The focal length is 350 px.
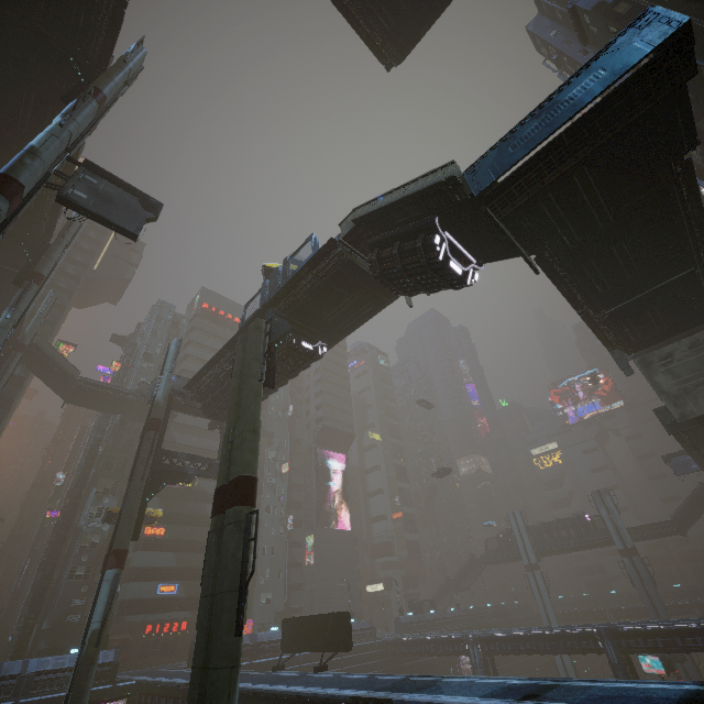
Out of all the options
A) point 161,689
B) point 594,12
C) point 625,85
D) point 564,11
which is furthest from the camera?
point 564,11

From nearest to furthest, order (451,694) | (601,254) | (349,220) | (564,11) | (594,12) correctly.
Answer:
(451,694)
(601,254)
(349,220)
(594,12)
(564,11)

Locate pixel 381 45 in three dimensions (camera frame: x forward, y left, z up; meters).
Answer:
(20.80, -1.72, 18.10)

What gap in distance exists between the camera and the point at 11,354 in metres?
35.7

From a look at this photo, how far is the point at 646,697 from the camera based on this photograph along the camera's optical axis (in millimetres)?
10070

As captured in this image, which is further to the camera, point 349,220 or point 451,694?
point 349,220

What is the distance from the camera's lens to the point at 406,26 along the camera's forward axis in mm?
20016

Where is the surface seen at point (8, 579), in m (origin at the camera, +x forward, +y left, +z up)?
(60.41, 58.99, -38.98)

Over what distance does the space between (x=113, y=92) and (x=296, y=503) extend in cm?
6107

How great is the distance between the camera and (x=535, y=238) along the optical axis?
14.2 meters

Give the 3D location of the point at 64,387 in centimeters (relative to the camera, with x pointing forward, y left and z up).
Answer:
(4122, 3368, -419)

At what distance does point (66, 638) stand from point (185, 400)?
30.9 m

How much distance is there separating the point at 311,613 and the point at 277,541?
11400 mm

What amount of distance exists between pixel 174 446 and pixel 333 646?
1416 inches

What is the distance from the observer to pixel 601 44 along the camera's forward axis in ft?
78.4

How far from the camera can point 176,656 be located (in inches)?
1617

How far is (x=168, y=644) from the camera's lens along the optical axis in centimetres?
4109

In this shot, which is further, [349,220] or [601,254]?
[349,220]

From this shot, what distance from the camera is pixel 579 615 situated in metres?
70.8

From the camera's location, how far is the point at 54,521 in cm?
5044

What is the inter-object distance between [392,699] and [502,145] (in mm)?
19960

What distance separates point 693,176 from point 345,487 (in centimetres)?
6802
